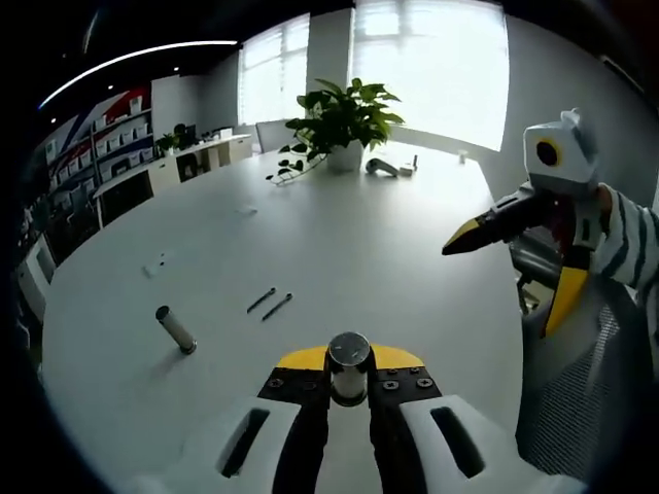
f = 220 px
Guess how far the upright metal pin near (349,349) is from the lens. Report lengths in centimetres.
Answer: 9.8 centimetres
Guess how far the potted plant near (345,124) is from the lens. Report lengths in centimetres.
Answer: 62.7 centimetres
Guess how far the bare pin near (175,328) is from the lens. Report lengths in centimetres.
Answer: 16.9 centimetres
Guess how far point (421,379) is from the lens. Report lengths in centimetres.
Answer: 7.1 centimetres
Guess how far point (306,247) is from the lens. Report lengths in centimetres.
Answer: 37.1 centimetres
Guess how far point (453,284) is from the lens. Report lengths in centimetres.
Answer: 30.5 centimetres
